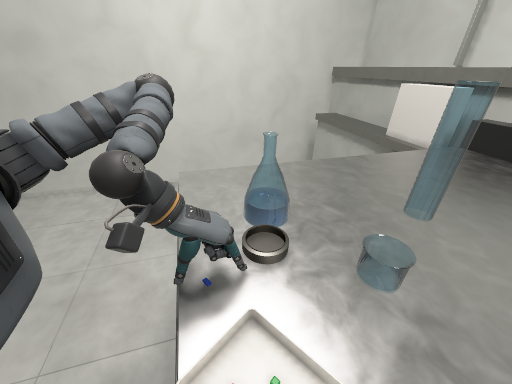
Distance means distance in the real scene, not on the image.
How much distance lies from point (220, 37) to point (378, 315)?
7.933ft

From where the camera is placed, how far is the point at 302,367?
0.933ft

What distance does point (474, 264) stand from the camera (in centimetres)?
45.0

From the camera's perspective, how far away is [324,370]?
26.1 cm

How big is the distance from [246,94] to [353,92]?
3.593ft

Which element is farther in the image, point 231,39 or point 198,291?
point 231,39

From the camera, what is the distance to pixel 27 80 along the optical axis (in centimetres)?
182.2

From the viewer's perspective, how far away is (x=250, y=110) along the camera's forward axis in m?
2.45

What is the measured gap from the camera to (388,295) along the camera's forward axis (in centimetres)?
38.3

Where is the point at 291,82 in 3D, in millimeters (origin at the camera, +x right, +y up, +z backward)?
(390, 1204, -2436)

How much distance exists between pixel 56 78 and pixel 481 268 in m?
2.79

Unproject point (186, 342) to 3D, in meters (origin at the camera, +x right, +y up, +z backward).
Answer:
(-0.097, -0.211, -0.310)

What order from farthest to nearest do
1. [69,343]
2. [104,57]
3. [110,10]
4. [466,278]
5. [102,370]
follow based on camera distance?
[104,57] > [110,10] > [69,343] > [102,370] > [466,278]

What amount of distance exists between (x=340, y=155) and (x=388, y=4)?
1535 mm

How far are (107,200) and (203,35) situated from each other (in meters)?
1.82

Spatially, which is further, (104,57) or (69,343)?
(104,57)

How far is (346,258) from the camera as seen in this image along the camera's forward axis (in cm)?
45.6

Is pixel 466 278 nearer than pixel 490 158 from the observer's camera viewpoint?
Yes

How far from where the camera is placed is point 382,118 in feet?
6.39

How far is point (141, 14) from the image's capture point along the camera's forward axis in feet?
6.00

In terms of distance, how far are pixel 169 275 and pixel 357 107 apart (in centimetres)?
223.9

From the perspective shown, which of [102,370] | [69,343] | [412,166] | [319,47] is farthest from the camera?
[319,47]

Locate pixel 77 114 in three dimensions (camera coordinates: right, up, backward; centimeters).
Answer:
(-30.0, 13.0, -37.2)
